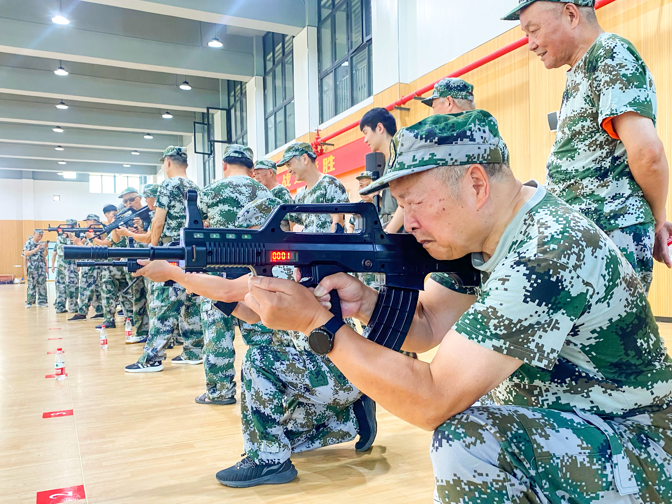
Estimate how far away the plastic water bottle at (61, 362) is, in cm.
386.5
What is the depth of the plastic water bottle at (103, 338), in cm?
521.9
